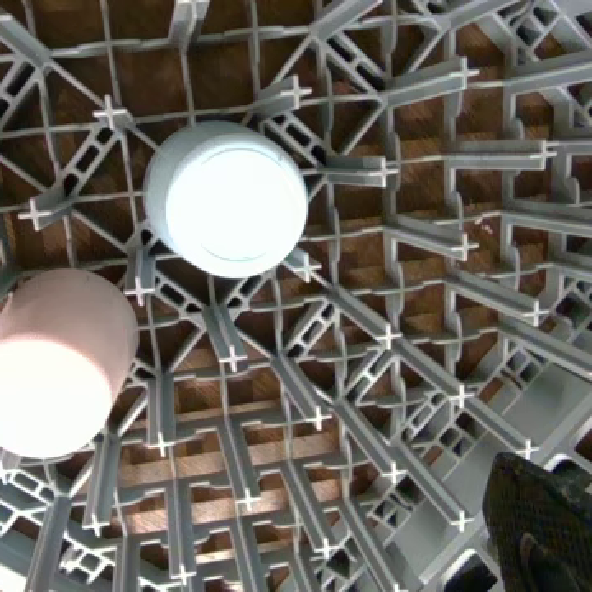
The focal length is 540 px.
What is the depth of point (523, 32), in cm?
30.8
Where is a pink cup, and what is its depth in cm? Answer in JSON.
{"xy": [50, 365], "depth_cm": 21.7}
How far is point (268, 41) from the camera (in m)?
0.29
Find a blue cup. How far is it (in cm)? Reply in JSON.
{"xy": [224, 198], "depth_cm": 20.8}
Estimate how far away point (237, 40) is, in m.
0.29
